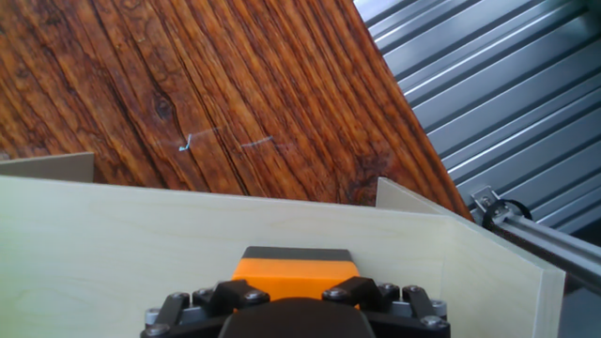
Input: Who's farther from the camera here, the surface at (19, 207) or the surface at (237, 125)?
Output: the surface at (237, 125)
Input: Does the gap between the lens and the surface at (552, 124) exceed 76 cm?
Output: nope
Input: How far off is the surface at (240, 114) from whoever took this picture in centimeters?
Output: 55.6 cm
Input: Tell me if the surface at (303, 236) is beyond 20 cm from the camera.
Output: yep
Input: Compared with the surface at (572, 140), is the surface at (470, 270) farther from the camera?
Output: nope
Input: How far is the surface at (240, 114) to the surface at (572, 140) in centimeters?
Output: 44.2 cm
